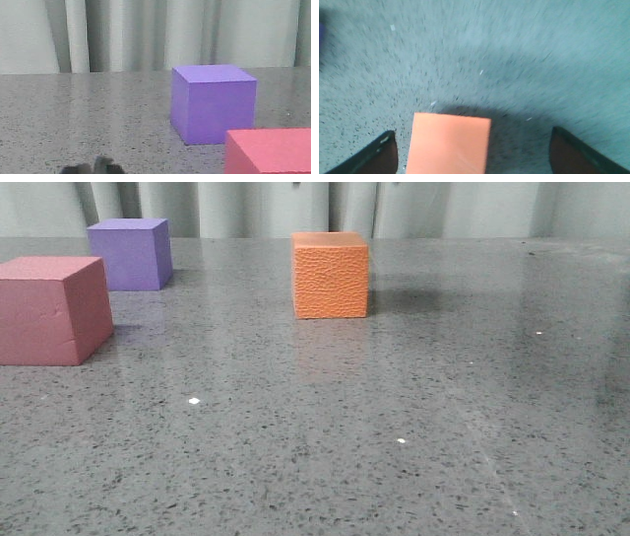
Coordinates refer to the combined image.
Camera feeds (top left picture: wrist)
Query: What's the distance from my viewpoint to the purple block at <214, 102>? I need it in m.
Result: The purple block at <214, 102> has a depth from the camera of 0.399 metres.
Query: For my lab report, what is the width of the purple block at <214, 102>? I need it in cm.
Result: The real width of the purple block at <214, 102> is roughly 8.2 centimetres.
